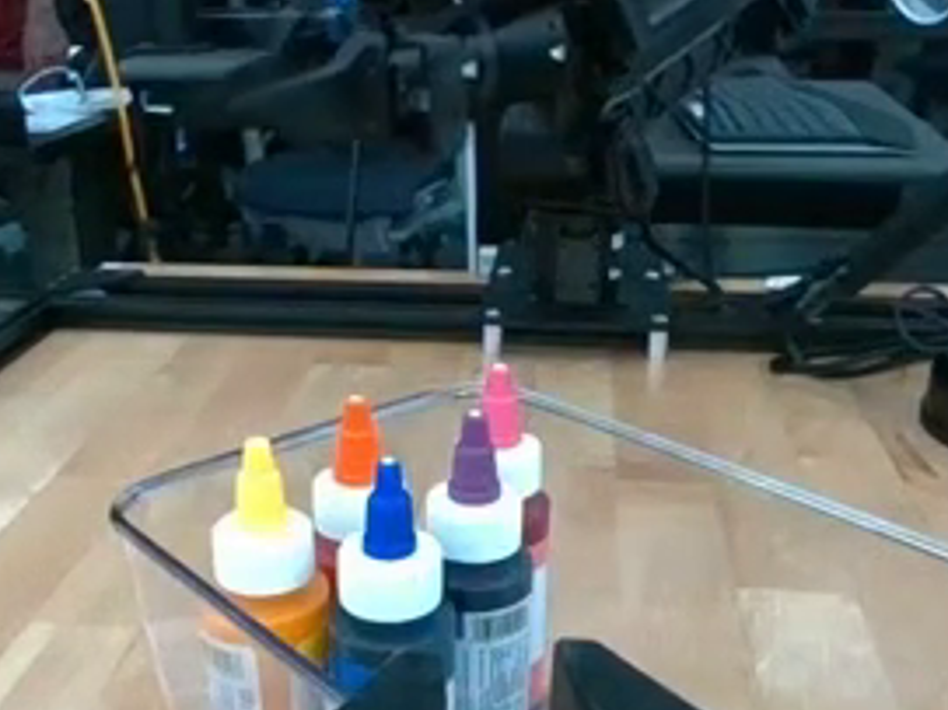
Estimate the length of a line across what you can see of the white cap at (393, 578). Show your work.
Actual size ≈ 2.8 cm
Edges: (337, 578), (442, 578)
Size in pixels = 442 - 337 = 105 px
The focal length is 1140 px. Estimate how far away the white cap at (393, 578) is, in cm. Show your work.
Depth = focal length × actual size / size in pixels = 1140 × 2.8 / 105 = 30.4 cm
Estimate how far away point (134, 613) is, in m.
0.45
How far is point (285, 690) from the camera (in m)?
0.30
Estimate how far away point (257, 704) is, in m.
0.31
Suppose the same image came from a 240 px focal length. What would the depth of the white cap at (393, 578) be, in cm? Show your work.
Depth = focal length × actual size / size in pixels = 240 × 2.8 / 105 = 6.4 cm
